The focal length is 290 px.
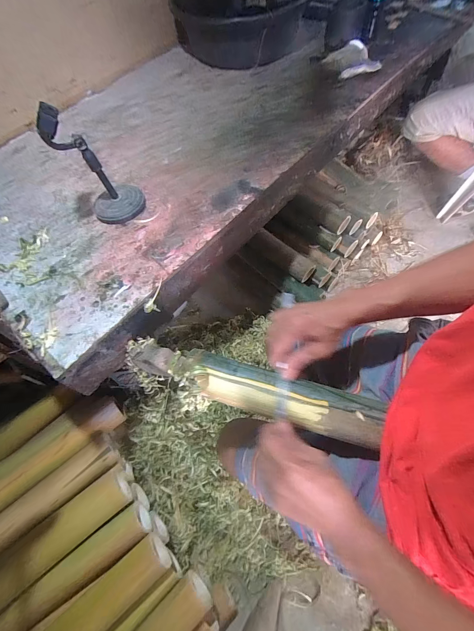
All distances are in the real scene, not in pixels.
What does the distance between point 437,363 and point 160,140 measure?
794mm

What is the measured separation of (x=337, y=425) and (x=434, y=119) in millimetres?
1190

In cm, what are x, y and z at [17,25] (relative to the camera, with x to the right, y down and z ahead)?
(-51.3, -67.7, 66.6)

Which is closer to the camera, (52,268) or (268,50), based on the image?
(52,268)

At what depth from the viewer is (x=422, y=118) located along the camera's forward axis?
102.4cm

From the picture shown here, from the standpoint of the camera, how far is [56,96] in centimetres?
80.6

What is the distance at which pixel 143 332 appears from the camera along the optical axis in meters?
0.559

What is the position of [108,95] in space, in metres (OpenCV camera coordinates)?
(-0.390, -0.669, 0.866)

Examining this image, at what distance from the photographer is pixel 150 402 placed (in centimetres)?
69.9

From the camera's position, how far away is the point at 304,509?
32.4cm

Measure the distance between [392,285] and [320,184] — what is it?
88.4 centimetres

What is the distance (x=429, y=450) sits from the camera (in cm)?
31.5

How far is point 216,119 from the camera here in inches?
30.90

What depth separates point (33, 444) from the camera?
0.691 m

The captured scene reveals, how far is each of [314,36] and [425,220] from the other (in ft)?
2.854

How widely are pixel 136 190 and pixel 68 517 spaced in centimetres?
69.1

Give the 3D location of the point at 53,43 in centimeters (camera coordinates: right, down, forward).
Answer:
(-49.4, -73.4, 77.0)

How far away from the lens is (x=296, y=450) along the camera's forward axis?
0.353m

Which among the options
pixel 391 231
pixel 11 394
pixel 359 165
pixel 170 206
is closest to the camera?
pixel 170 206

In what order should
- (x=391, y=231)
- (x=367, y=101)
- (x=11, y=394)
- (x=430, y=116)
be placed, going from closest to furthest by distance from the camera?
(x=367, y=101), (x=11, y=394), (x=430, y=116), (x=391, y=231)

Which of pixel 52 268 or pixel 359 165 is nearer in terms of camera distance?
pixel 52 268

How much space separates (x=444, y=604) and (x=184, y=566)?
0.636 meters

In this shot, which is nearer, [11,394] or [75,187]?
[75,187]
